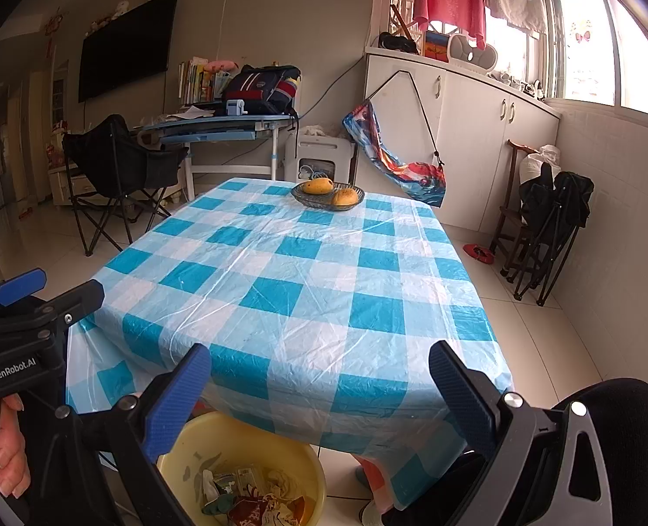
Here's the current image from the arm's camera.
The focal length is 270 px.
Estimate how far from the lens pixel column 455, row 234 is. Give it in centimeters. Answer: roughly 144.3 cm
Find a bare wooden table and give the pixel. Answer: I can't spot any bare wooden table.
